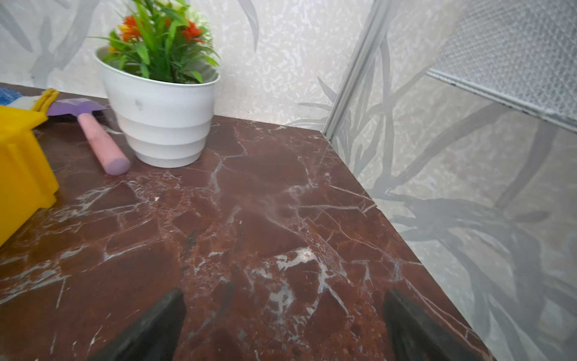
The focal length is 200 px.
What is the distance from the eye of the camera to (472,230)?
0.293m

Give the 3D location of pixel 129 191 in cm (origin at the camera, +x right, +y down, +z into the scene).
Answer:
(-18.4, 1.0, 24.3)

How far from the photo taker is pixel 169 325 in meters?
0.084

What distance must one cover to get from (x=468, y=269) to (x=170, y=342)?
38.5 cm

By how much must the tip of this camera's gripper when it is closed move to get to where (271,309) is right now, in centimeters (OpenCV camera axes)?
(-1.1, 6.0, 9.4)

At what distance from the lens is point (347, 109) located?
0.534 m

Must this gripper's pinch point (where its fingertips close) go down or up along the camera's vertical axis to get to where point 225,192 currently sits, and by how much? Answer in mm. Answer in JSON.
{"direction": "up", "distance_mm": 37}

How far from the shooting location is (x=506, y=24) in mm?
187

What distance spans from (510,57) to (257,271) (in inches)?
11.95

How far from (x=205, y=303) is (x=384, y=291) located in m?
0.196

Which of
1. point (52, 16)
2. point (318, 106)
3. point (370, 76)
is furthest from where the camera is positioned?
point (318, 106)

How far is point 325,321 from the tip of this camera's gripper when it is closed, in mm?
130

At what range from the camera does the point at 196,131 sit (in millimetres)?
263

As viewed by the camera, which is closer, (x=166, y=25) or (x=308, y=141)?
(x=166, y=25)

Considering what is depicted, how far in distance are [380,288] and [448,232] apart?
6.79 inches

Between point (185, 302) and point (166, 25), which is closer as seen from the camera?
point (185, 302)

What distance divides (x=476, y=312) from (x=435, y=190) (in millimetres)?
167

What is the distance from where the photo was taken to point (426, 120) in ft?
1.175

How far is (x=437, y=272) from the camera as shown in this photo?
0.329m

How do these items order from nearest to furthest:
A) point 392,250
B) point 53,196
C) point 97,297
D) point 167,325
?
point 167,325 < point 97,297 < point 53,196 < point 392,250

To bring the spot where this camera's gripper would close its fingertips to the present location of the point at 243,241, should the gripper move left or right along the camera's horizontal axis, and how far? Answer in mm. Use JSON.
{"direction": "left", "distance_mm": 46}

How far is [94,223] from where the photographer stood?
0.668 feet

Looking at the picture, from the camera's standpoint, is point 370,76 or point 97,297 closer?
point 97,297

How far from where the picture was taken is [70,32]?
1.134 ft

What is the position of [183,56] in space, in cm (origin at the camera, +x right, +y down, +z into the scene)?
(-11.4, -13.4, 23.2)

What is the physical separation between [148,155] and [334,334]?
0.287 metres

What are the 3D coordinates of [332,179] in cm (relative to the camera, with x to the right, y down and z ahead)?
(9.4, -0.5, 38.6)
